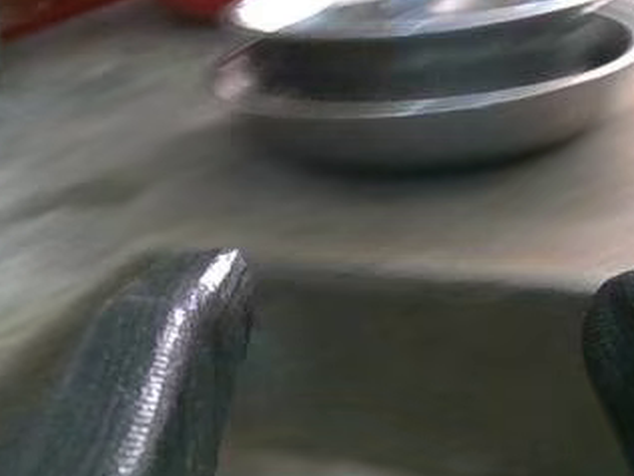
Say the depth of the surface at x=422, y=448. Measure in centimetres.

About 25.4 cm from the camera.

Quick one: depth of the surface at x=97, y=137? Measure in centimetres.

About 37.6 cm from the camera.

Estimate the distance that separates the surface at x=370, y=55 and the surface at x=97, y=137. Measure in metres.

My estimate is 0.164 m.

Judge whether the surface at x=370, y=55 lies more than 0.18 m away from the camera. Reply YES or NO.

YES

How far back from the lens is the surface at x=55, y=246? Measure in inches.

It's about 10.9 in away.

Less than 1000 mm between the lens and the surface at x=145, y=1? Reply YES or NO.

YES

